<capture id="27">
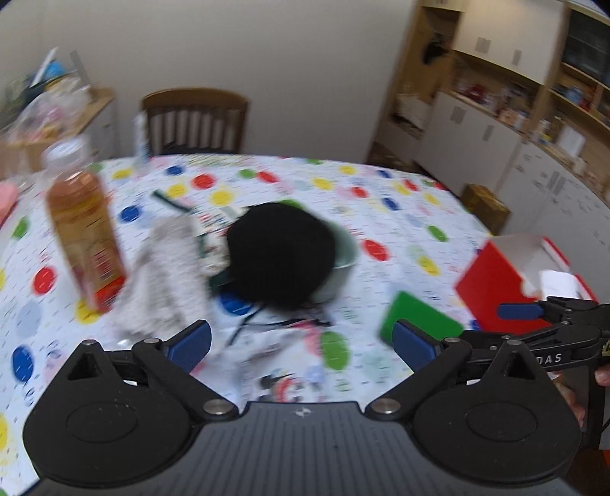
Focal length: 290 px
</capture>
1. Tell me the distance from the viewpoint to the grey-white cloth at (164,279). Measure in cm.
23.7 centimetres.
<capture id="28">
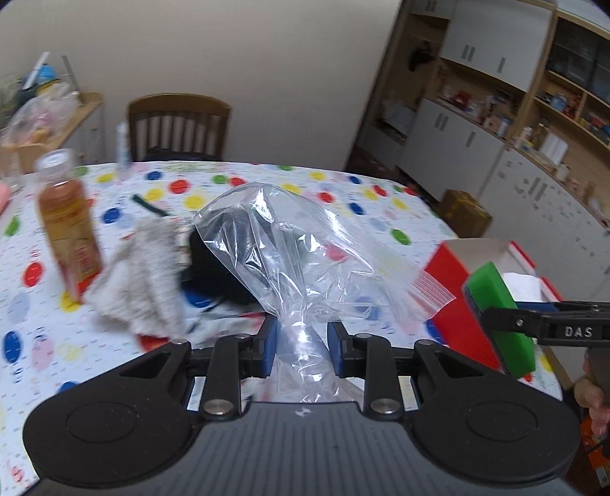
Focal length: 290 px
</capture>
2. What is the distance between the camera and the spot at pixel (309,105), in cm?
123.3 centimetres.
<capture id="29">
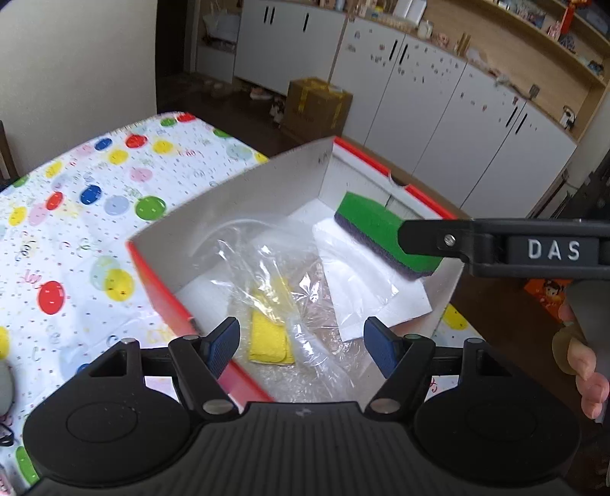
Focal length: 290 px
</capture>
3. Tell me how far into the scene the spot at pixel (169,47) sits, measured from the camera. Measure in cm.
205.9 centimetres.
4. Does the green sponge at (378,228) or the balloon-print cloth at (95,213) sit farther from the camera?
The balloon-print cloth.
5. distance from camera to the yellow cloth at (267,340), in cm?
25.2 centimetres.
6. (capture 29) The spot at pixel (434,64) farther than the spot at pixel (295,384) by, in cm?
100.9 centimetres.
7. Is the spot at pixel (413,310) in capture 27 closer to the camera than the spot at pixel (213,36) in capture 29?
Yes.
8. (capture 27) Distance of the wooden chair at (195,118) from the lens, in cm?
103.5 centimetres.
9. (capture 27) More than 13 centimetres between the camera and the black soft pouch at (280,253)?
Yes.
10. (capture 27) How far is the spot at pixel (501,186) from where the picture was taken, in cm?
175.7 centimetres.
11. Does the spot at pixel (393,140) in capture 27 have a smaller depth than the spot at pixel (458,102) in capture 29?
No.
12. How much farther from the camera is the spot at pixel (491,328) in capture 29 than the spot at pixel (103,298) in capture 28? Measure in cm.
97.7 centimetres.
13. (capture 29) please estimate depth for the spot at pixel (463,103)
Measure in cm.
129.1 centimetres.
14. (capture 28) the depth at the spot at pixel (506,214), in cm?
170.3 centimetres.
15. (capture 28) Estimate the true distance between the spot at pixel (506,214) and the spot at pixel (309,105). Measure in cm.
160.2 centimetres.
